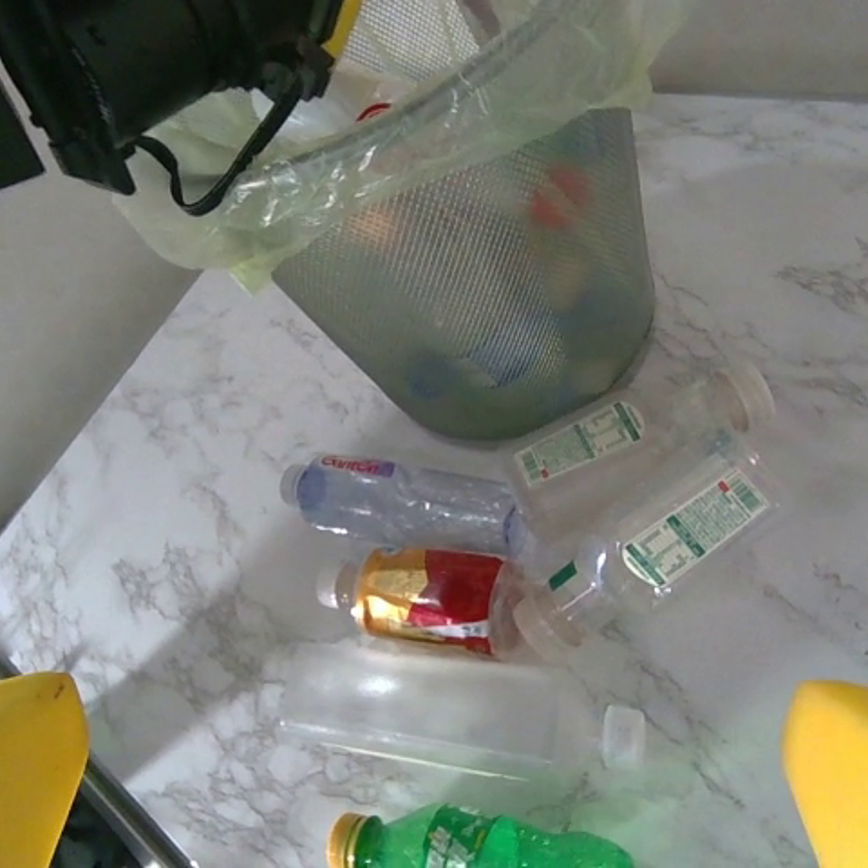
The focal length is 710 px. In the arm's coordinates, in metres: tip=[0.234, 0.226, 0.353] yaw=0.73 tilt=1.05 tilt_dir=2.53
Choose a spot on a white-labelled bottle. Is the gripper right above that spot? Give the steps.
White-labelled bottle: at (612, 436)
Where the gripper would land: (685, 852)
Error right in the picture ≈ 0.002 m
Error up in the picture ≈ 0.209 m
Picture right, in the arm's axes = (cos(yaw), sin(yaw)) = (cos(0.73), sin(0.73)) = (0.745, 0.667)
Picture up, in the arm's axes = (-sin(yaw), cos(yaw)) = (-0.667, 0.745)
Move = error right × picture right + error up × picture up = 0.002 × (0.745, 0.667) + 0.209 × (-0.667, 0.745) = (-0.138, 0.157) m
Target = tip + move = (0.234, 0.226) + (-0.138, 0.157) = (0.096, 0.383) m
Distance to move = √((-0.138)² + 0.157²) = 0.209 m
Lined up (within 0.02 m)? 0.209 ≥ 0.02, so no
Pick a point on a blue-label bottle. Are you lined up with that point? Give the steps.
Blue-label bottle: at (404, 498)
Where the gripper would land: (685, 852)
Error right in the picture ≈ -0.137 m
Error up in the picture ≈ 0.203 m
Picture right, in the arm's axes = (cos(yaw), sin(yaw)) = (cos(0.73), sin(0.73)) = (0.745, 0.667)
Picture up, in the arm's axes = (-sin(yaw), cos(yaw)) = (-0.667, 0.745)
Move = error right × picture right + error up × picture up = -0.137 × (0.745, 0.667) + 0.203 × (-0.667, 0.745) = (-0.237, 0.060) m
Target = tip + move = (0.234, 0.226) + (-0.237, 0.060) = (-0.003, 0.286) m
Distance to move = √((-0.237)² + 0.060²) = 0.244 m
Lined up (within 0.02 m)? 0.244 ≥ 0.02, so no
